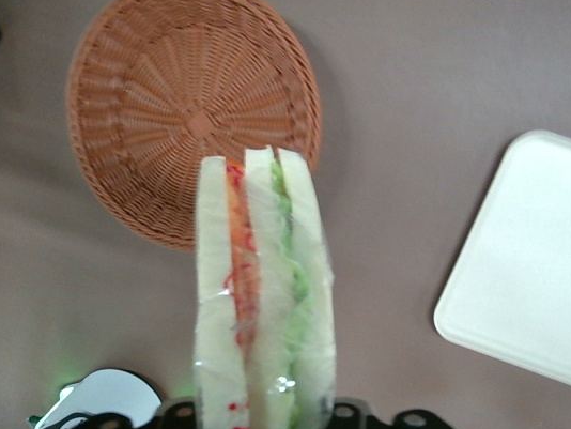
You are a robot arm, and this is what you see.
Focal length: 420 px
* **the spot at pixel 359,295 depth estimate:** 52 cm
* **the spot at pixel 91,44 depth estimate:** 47 cm
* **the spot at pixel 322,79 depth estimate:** 48 cm
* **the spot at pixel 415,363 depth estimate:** 53 cm
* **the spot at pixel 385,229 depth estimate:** 50 cm
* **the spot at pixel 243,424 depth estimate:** 12 cm
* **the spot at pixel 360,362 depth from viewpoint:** 54 cm
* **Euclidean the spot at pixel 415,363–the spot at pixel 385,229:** 18 cm
